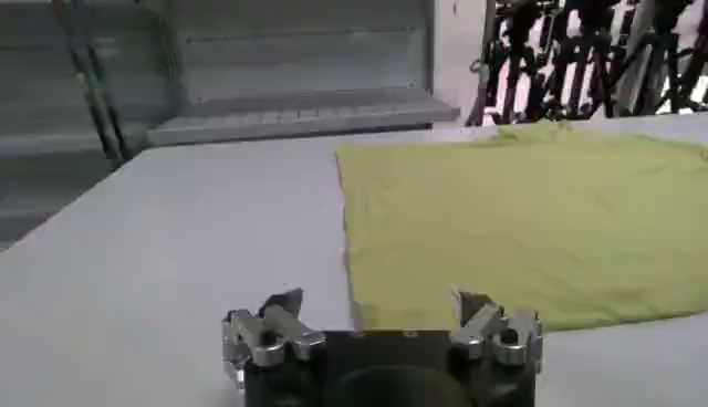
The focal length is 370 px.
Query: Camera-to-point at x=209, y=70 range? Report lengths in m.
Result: 1.289
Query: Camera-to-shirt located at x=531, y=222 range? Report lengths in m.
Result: 0.369
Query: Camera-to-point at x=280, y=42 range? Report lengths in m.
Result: 1.279
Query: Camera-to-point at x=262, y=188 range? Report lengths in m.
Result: 0.476
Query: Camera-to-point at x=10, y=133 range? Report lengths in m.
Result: 1.050
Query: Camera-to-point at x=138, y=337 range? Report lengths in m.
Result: 0.252
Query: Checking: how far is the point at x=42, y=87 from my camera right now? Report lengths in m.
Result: 1.248
